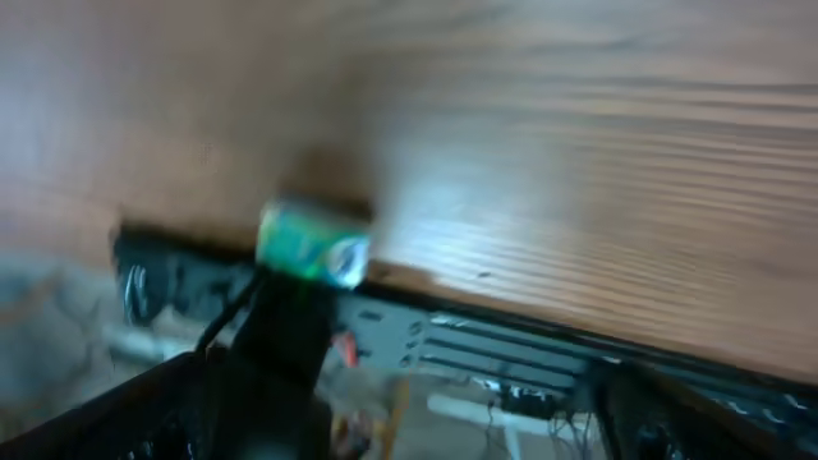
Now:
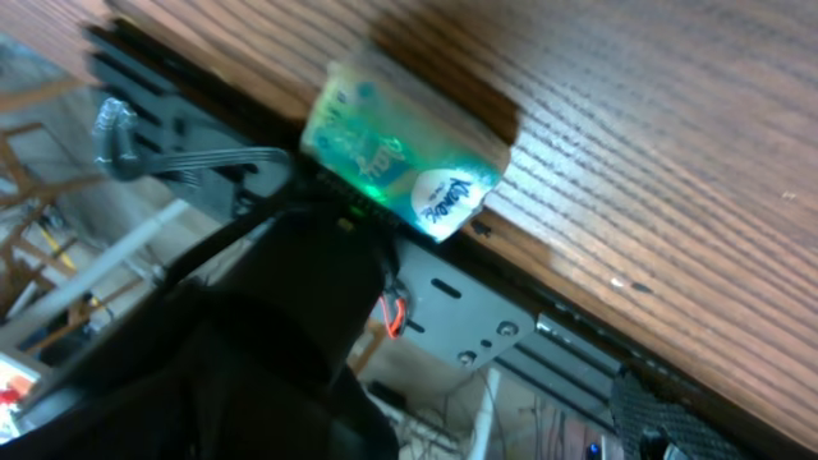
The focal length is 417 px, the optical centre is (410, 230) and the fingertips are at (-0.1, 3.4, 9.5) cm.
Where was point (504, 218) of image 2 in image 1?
[391, 261]
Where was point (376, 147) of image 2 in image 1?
[298, 245]
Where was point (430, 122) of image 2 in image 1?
[320, 217]
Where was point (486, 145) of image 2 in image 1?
[355, 219]
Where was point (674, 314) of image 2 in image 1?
[512, 285]
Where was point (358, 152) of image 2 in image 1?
[289, 252]
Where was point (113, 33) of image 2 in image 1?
[124, 229]
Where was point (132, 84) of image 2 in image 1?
[145, 254]
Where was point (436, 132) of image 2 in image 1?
[325, 222]
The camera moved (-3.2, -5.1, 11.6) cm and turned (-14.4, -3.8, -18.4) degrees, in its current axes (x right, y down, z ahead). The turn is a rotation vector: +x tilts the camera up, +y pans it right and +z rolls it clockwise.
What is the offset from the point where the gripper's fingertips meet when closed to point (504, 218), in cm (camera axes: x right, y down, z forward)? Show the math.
In image 1: (391, 261)
Lens distortion: small
Without the rotation = (391, 261) rotated by (14.4, 3.8, 18.4) degrees = (426, 154)
Shift in x = 426 - 504 = -78 px
Pixels from centre = 426 - 410 = 16 px
Depth = (focal length × move right - pixels from centre × move ahead) / shift = (417 × (-3.2) - 16 × 11.6) / (-78) = (-1334.4 - 185.6) / (-78) = -1520 / (-78) = 19.5 cm
Right of the camera = (x - centre x) × depth / focal length = (504 - 410) × 19.5 / 417 = 4.4 cm
Down from the camera = (y - centre y) × depth / focal length = (218 - 230) × 19.5 / 417 = -0.6 cm
From the fingertips = (right, down, depth) - fingertips = (4.4, -0.6, 19.5) - (-0.1, 3.4, 9.5) = (4.5, -4.0, 10.0) cm
If I closed now, would that point be between the fingertips? no
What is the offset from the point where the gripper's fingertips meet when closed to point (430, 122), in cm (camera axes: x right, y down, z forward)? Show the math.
In image 1: (320, 217)
Lens distortion: small
Without the rotation = (320, 217) rotated by (14.4, 3.8, 18.4) degrees = (371, 87)
Shift in x = 371 - 430 = -59 px
Pixels from centre = 371 - 410 = -39 px
Depth = (focal length × move right - pixels from centre × move ahead) / shift = (417 × (-3.2) - (-39) × 11.6) / (-59) = (-1334.4 - (-452.4)) / (-59) = -882 / (-59) = 14.9 cm
Right of the camera = (x - centre x) × depth / focal length = (430 - 410) × 14.9 / 417 = 0.7 cm
Down from the camera = (y - centre y) × depth / focal length = (122 - 230) × 14.9 / 417 = -3.9 cm
From the fingertips = (right, down, depth) - fingertips = (0.7, -3.9, 14.9) - (-0.1, 3.4, 9.5) = (0.8, -7.3, 5.4) cm
If I closed now, would that point be between the fingertips? no
